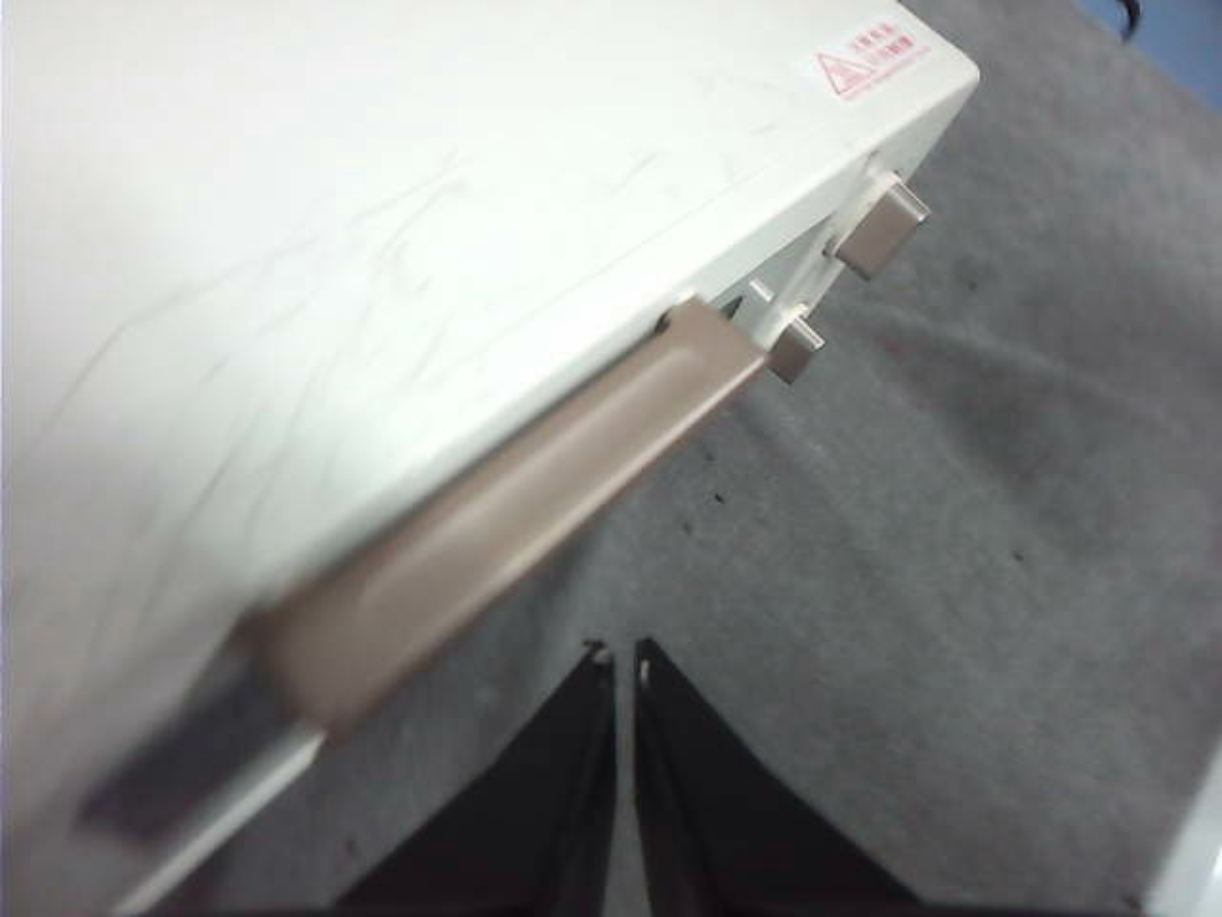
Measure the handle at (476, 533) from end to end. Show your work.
True size ≈ 13.6 cm
Endpoints: (282, 689), (733, 328)
Size in the image = sqrt((733 - 282)^2 + (689 - 328)^2) = 578 px
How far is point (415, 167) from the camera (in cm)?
21.1
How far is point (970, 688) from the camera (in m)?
0.417
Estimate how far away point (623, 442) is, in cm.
20.3
